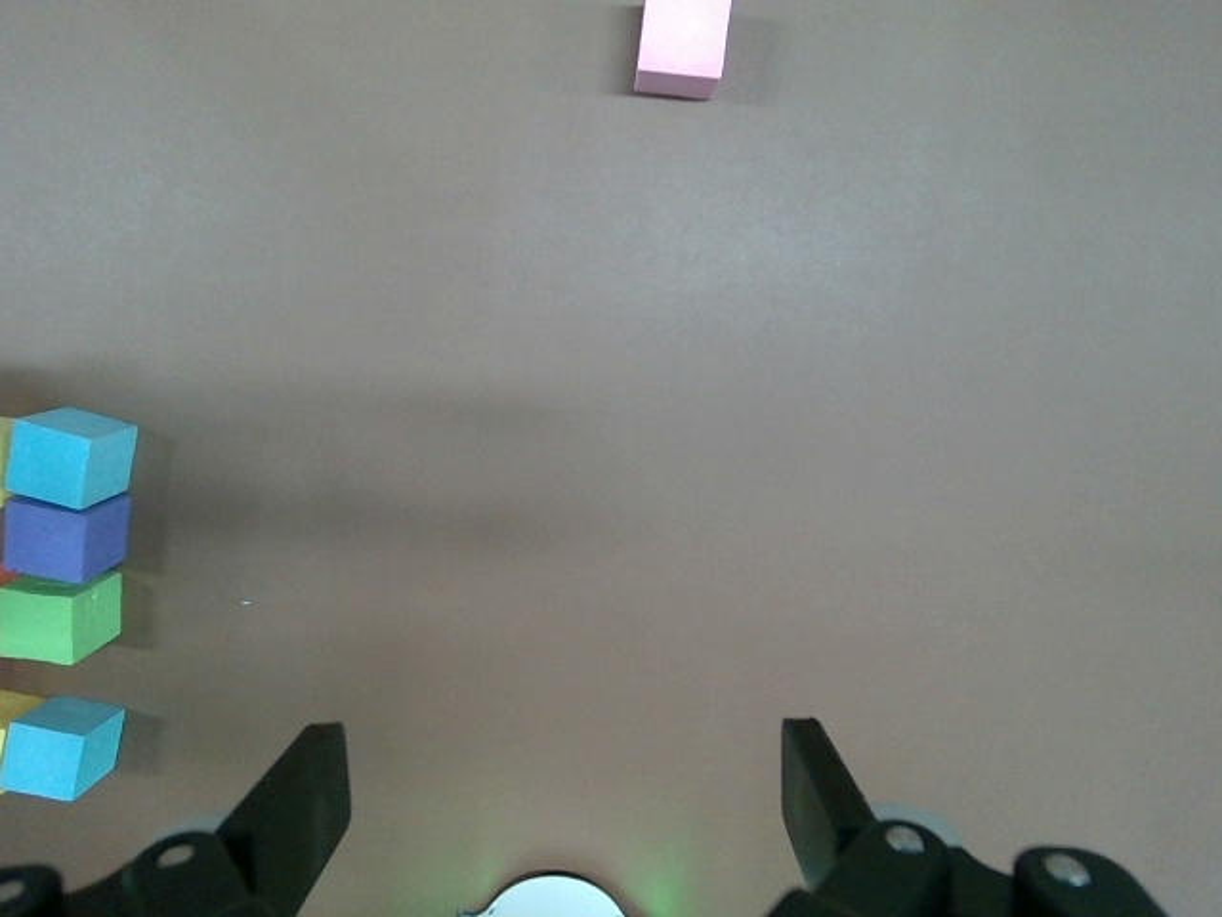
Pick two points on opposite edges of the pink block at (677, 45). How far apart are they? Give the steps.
Physical size: about 5.8 cm
Edge pixels: (642, 41), (725, 51)
Size in the image = sqrt((725 - 642)^2 + (51 - 41)^2) = 84 px
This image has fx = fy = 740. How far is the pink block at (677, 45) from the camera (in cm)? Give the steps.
Distance from the camera = focal length * physical size / size in the image = 740 * 5.8 / 84 = 51.1 cm
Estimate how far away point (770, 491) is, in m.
0.636
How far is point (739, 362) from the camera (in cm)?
61.2
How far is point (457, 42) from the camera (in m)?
0.559
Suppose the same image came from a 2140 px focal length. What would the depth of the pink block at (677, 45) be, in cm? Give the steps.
Distance from the camera = focal length * physical size / size in the image = 2140 * 5.8 / 84 = 147.8 cm
